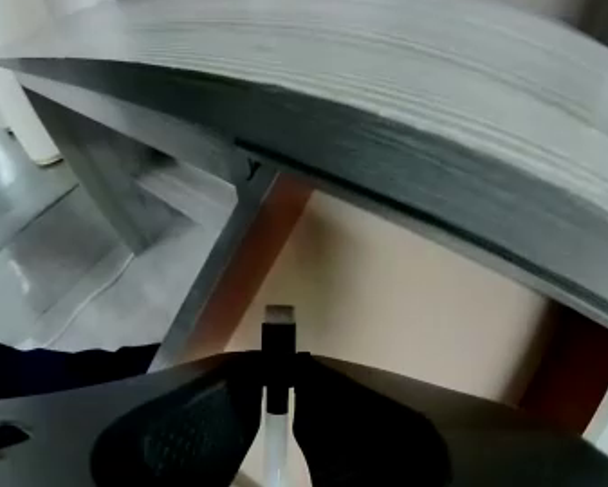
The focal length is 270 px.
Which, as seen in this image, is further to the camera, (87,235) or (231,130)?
(87,235)

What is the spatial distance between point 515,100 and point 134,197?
876 millimetres

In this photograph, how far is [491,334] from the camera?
135 mm

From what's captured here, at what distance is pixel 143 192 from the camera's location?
734 mm

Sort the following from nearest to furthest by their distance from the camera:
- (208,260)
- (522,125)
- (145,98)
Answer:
(522,125)
(145,98)
(208,260)

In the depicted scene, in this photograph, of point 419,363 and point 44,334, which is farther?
point 44,334

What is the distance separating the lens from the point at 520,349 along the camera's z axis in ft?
0.425

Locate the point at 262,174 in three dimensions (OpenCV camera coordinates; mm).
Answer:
(-19, -31, 120)

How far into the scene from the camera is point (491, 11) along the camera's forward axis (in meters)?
0.097

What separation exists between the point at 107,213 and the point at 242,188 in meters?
0.745

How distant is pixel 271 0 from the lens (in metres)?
0.080

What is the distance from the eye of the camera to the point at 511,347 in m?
0.131

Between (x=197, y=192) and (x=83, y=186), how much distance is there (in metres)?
0.306

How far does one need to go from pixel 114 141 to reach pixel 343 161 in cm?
77.5

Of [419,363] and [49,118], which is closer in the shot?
[419,363]

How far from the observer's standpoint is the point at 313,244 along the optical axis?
0.165 meters

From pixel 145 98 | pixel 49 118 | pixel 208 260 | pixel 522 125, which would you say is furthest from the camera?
pixel 49 118

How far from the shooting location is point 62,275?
27.29 inches

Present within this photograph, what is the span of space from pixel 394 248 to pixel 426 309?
0.039 meters

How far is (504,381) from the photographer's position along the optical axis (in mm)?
129

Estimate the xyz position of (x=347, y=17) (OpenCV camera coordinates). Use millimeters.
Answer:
(13, -60, 59)

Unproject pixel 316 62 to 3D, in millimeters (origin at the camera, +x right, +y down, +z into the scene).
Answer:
(2, -28, 37)

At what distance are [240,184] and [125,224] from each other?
0.783 meters
